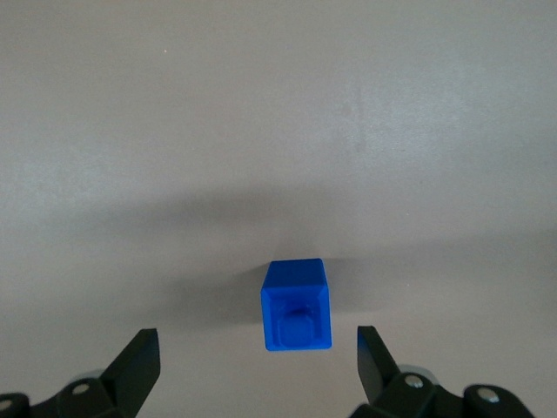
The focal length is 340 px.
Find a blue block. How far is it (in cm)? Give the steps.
Location: (294, 291)
Endpoints: (262, 307), (329, 303)
Size in pixels = √((329 - 262)² + (307 - 303)²) = 67 px
Actual size ≈ 4.6 cm
Depth = focal length · actual size / size in pixels = 340 · 4.6 / 67 = 23.3 cm
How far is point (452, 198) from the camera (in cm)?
28.1
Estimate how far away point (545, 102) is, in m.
0.27
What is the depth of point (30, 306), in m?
0.31
